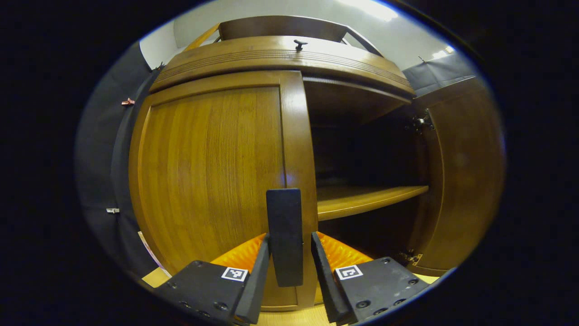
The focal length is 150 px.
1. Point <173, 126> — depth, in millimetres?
Around 142 millimetres.
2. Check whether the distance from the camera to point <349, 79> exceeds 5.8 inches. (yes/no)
Yes.
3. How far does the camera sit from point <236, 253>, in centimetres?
Around 9.0 centimetres.
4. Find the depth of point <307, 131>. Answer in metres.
Around 0.162 metres.
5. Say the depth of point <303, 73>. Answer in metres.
Around 0.183 metres.
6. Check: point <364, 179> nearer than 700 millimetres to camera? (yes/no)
Yes.
